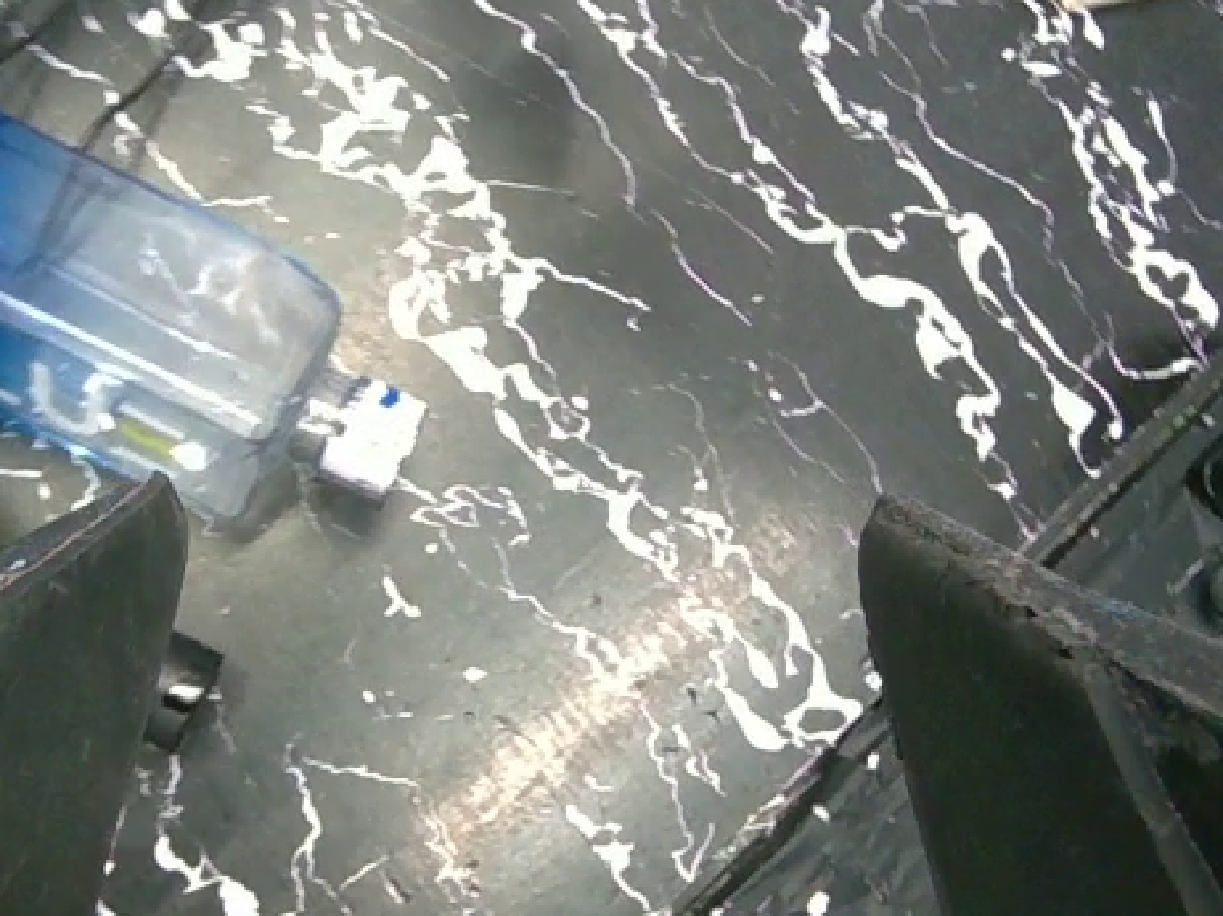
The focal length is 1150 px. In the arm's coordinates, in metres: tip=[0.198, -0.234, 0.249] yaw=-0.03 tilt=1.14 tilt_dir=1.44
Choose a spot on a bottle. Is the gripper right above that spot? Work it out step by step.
Bottle: pixel (101, 316)
Where the gripper would land: (355, 593)
Gap right in the image ≈ -0.075 m
Gap up in the image ≈ 0.066 m
Image right, in the arm's axes = (cos(yaw), sin(yaw)) = (cos(-0.03), sin(-0.03)) = (1.000, -0.030)
Image up, in the arm's axes = (-sin(yaw), cos(yaw)) = (0.030, 1.000)
Move = gap right × image right + gap up × image up = -0.075 × (1.000, -0.030) + 0.066 × (0.030, 1.000) = (-0.073, 0.068) m
Goal = tip + move = (0.198, -0.234) + (-0.073, 0.068) = (0.125, -0.166) m
Distance to move = √((-0.073)² + 0.068²) = 0.100 m
Lined up (within 0.02 m)? 0.100 ≥ 0.02, so no
